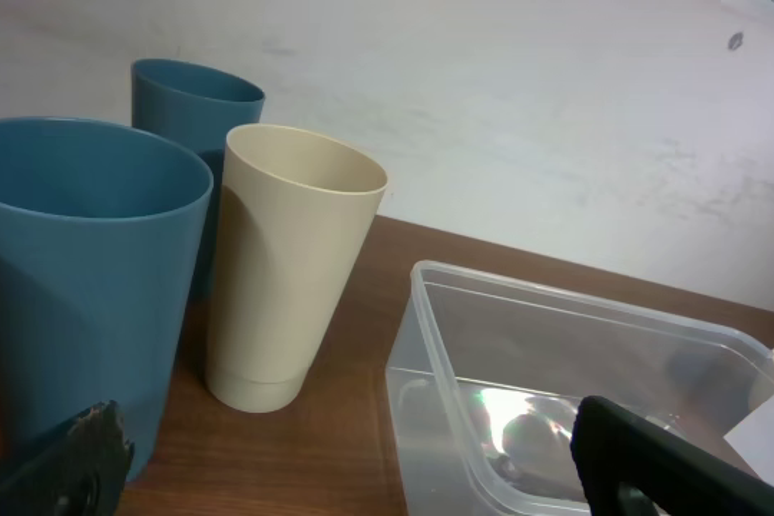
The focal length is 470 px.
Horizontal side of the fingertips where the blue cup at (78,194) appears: left
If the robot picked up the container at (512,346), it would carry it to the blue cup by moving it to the left in the frame.
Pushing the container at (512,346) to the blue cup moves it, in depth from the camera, closer
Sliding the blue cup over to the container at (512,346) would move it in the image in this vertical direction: down.
